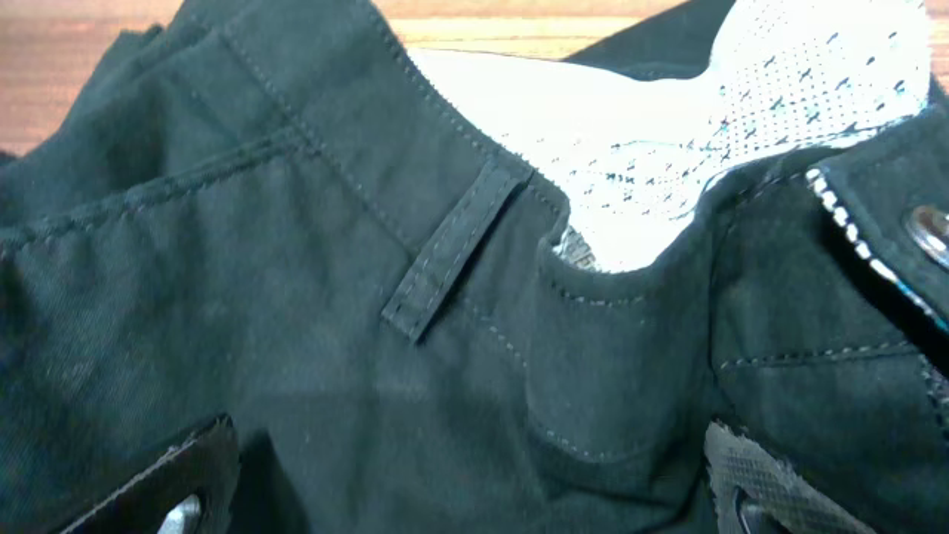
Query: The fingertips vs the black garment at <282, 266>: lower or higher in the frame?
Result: lower
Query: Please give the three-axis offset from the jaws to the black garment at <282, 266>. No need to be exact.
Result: left by 4cm / up by 2cm / forward by 3cm
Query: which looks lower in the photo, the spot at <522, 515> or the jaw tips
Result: the spot at <522, 515>
